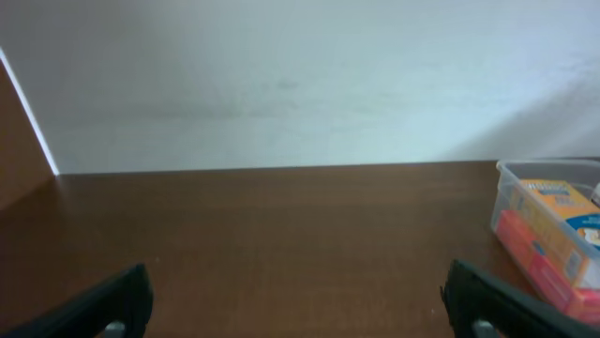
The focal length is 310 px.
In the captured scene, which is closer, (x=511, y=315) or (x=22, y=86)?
(x=511, y=315)

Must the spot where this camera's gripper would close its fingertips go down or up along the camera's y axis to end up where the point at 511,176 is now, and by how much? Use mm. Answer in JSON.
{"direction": "up", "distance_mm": 25}

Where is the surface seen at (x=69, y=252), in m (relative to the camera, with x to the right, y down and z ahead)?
(-0.338, 0.120, 0.440)

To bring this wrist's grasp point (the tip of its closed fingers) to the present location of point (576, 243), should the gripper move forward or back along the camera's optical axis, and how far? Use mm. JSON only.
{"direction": "forward", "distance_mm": 190}

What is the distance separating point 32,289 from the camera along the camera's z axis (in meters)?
0.378

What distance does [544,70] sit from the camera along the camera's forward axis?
56.3 cm

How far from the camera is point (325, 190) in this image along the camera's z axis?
0.568m

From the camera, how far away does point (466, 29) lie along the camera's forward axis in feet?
1.758

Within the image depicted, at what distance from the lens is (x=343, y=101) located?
1.969 ft

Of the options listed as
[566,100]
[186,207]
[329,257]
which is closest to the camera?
[329,257]

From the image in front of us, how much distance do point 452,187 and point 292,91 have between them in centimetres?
34.9

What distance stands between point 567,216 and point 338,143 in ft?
1.288

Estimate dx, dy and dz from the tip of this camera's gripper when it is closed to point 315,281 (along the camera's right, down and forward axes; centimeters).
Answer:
(1.9, 10.2, 27.5)

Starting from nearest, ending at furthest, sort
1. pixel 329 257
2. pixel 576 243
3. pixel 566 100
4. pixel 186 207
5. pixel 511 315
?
pixel 511 315 → pixel 576 243 → pixel 329 257 → pixel 186 207 → pixel 566 100

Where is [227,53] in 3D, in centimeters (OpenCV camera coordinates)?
(-13.7, -21.7, 56.6)

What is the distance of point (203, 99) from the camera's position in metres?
0.606

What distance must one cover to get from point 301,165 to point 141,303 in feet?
1.906

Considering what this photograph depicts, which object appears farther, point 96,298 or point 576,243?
point 576,243

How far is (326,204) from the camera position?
0.524 m

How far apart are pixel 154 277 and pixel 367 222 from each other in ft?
1.007

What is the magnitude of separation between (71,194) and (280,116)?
44.3 centimetres

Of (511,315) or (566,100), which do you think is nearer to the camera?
(511,315)

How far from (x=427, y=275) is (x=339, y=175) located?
288 millimetres

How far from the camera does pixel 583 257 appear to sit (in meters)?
0.279

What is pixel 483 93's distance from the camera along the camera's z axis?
1.920ft

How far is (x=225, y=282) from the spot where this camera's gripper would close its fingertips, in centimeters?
31.2

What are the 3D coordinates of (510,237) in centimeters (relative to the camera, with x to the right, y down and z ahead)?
(27.3, 8.8, 39.3)
